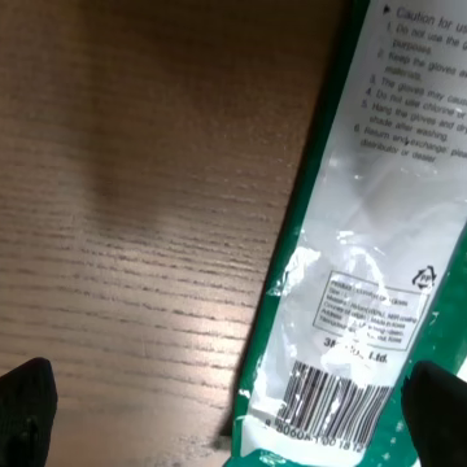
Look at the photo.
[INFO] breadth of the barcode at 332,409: 3.4 cm.
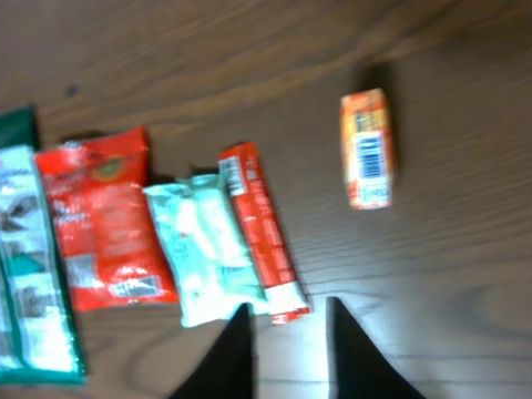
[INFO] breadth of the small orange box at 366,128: 3.3 cm.
